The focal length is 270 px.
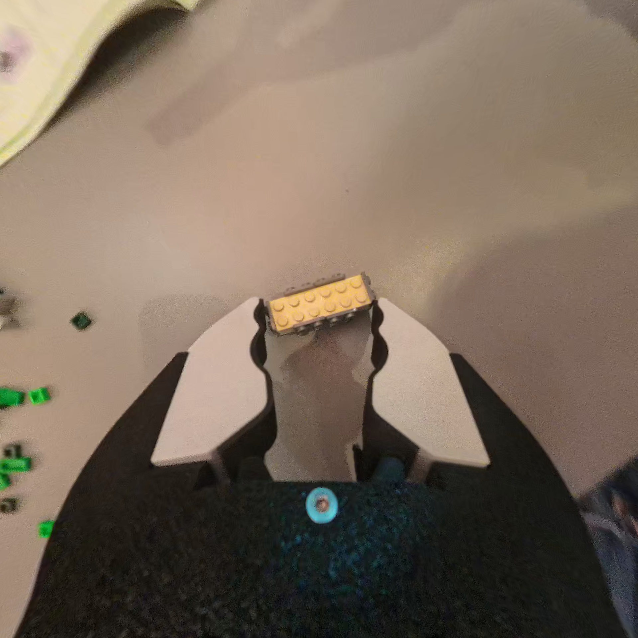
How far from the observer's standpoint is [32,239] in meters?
0.15

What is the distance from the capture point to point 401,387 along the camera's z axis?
0.08 meters

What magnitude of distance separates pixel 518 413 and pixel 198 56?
0.911ft

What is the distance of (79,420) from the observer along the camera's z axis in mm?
158

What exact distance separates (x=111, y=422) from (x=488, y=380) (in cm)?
22.6

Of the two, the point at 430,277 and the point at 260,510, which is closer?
the point at 260,510

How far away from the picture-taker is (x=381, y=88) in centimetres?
15.2

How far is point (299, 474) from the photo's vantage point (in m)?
0.16

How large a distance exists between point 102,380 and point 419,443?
178 mm

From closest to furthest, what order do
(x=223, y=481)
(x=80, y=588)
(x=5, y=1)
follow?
(x=80, y=588) → (x=223, y=481) → (x=5, y=1)

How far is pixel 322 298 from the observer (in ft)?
0.44

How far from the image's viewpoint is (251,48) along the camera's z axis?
0.15 metres

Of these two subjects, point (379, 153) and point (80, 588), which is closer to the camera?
point (80, 588)

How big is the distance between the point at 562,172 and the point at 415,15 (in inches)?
4.81

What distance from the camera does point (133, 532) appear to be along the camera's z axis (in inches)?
1.93

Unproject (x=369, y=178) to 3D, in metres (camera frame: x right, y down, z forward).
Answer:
(0.029, -0.081, 0.154)

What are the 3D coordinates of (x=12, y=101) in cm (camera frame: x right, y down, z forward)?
(-17.0, -12.1, 14.9)

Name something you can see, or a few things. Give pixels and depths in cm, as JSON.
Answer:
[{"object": "grey table", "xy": [345, 172], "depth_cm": 15.4}]
